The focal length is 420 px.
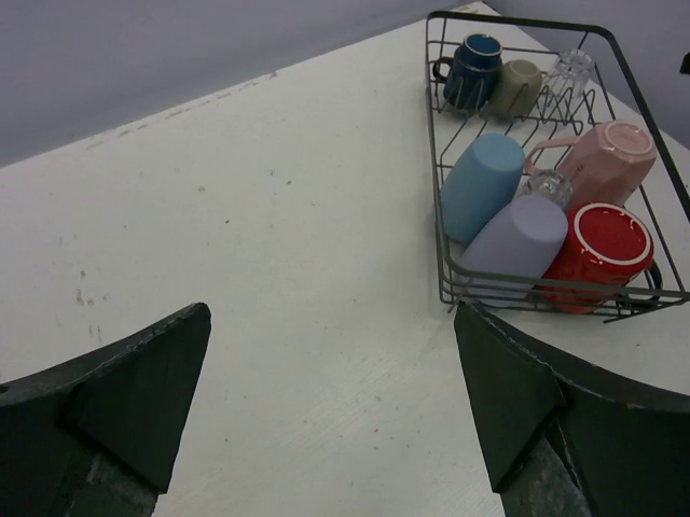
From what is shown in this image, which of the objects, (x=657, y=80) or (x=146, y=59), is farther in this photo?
(x=657, y=80)

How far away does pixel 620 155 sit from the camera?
40.4 centimetres

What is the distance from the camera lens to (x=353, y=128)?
1.929 feet

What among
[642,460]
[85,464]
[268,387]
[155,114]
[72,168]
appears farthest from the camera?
[155,114]

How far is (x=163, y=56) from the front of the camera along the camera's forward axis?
1.849 ft

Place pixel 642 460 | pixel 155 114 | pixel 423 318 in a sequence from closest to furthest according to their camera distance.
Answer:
pixel 642 460 → pixel 423 318 → pixel 155 114

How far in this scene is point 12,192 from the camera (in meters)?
0.50

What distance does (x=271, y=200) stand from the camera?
1.696 ft

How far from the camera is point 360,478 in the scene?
0.37m

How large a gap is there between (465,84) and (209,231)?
1.253ft

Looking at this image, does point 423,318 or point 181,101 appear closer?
point 423,318

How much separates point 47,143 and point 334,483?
55.9 cm

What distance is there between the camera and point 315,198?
52.2 centimetres

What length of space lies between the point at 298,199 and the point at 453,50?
409 millimetres

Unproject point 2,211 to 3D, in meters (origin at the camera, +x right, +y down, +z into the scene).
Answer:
(-0.409, -0.059, 0.486)

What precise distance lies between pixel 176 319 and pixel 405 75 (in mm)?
630

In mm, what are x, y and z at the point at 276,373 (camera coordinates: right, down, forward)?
(-74, 109, 411)

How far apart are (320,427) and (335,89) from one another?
0.48 metres

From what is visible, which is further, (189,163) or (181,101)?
(181,101)

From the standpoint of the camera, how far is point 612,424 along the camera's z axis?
67 millimetres

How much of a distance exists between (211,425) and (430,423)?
0.20 m

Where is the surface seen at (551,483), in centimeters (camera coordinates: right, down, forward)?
(4.1, 4.6, 8.6)

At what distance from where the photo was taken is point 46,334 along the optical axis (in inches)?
16.39
